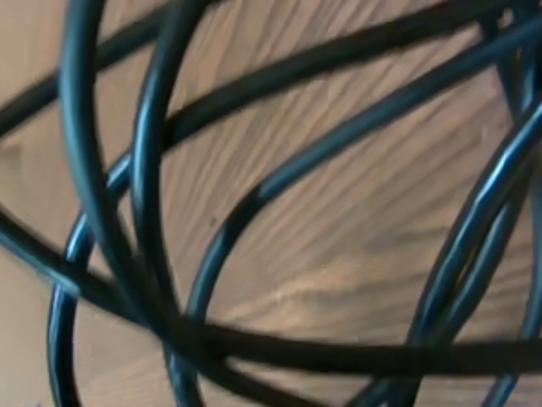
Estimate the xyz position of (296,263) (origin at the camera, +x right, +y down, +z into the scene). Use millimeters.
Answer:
(10, 27, 267)

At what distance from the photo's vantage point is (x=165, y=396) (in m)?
0.48

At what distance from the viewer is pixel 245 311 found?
0.32 meters

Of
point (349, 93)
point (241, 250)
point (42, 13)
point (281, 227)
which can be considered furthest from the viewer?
point (42, 13)

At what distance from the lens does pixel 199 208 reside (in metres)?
0.34

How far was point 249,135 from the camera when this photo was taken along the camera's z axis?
280 mm

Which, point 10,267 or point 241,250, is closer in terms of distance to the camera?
point 241,250

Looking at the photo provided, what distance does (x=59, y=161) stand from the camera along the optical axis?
67.0cm

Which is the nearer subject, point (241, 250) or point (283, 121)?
point (283, 121)

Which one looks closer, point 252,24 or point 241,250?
point 252,24

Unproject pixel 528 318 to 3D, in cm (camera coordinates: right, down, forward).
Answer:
(6.5, 3.0, 16.9)

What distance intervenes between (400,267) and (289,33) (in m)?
0.10

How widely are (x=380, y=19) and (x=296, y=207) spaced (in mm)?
87

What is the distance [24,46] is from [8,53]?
24mm

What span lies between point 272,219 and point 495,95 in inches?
4.89

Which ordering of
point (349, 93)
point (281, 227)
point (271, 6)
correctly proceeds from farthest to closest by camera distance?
point (281, 227), point (271, 6), point (349, 93)

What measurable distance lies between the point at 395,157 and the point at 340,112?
0.03 m

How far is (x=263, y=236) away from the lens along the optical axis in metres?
0.28

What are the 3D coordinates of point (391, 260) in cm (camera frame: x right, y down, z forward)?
(4.0, 2.0, 21.6)

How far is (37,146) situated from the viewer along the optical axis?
76.8cm

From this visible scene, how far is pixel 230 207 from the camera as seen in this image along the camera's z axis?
0.31 metres

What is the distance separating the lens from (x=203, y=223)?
34.2 centimetres

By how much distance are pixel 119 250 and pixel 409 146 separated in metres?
0.14
